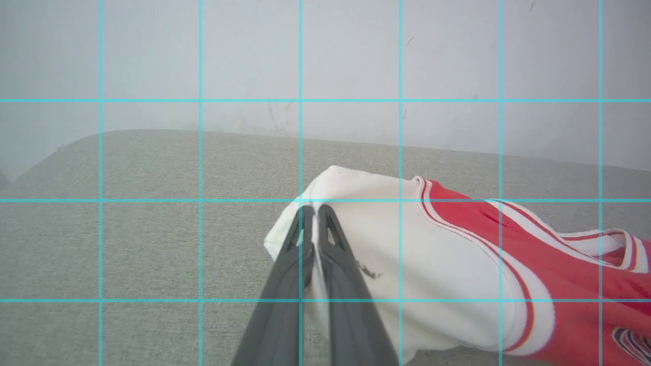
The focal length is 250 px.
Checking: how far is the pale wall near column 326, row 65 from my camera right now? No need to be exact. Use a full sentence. Judging by eye, the pale wall near column 326, row 65 is 44 cm from the camera.
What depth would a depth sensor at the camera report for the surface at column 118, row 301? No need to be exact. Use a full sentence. The z-distance from the camera to the surface at column 118, row 301 is 16 cm.
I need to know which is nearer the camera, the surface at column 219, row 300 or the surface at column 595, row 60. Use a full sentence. Between the surface at column 219, row 300 and the surface at column 595, row 60, the one closer to the camera is the surface at column 219, row 300.
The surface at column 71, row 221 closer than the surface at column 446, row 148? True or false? True.
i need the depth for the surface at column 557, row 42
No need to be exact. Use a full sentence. From the lens, the surface at column 557, row 42 is about 40 cm away.
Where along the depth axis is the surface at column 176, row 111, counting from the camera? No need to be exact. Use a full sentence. From the viewpoint of this photo, the surface at column 176, row 111 is 50 cm away.
